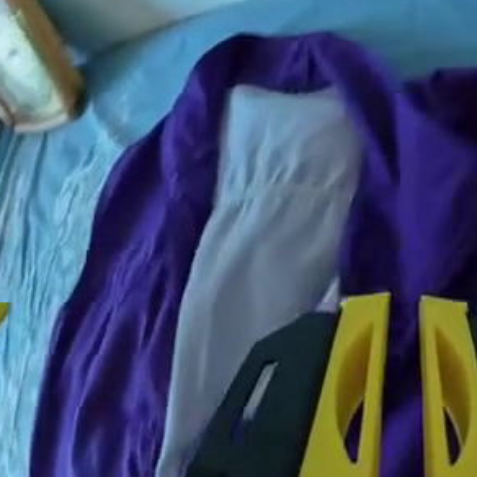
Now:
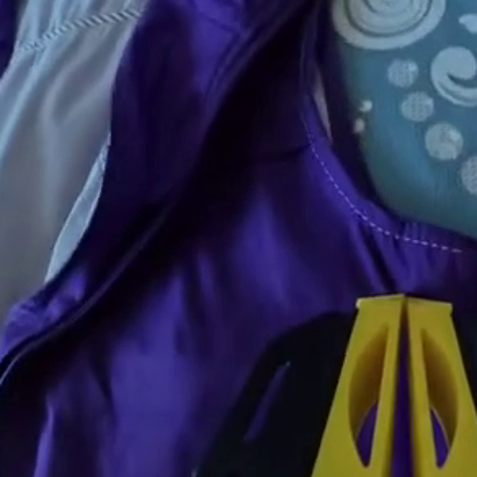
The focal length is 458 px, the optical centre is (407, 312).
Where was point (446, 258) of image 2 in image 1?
out of view
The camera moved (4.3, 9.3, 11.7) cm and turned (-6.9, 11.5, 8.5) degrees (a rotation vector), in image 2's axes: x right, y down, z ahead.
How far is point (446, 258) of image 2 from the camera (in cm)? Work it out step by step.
Same point in image 1: out of view, so can't triangulate
Depth by eye ≈ 19.6 cm
